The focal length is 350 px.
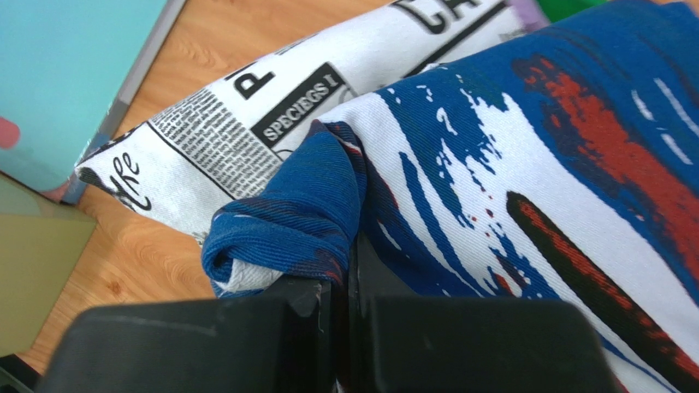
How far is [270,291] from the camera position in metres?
0.083

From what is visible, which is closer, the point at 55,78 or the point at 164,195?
the point at 164,195

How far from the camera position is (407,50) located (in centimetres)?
20.0

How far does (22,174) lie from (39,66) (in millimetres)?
128

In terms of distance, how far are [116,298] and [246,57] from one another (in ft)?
0.966

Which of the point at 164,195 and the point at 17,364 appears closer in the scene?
the point at 164,195

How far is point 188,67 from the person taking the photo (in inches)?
15.67

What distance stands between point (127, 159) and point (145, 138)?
15 millimetres

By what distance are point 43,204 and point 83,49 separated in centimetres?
18.1

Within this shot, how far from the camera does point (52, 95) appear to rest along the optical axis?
395 mm

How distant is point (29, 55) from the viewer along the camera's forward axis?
407mm

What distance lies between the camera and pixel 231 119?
0.621ft

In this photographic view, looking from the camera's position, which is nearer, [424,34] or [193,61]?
[424,34]

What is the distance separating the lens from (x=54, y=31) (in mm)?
407

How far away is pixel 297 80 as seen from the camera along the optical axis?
19.2 cm

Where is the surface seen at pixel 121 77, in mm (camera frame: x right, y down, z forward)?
(-248, -130, 387)

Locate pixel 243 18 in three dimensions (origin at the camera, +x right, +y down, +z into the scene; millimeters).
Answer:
(-115, -201, 397)

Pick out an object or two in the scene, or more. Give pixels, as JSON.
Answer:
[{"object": "blue-white-red trousers", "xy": [533, 164]}]
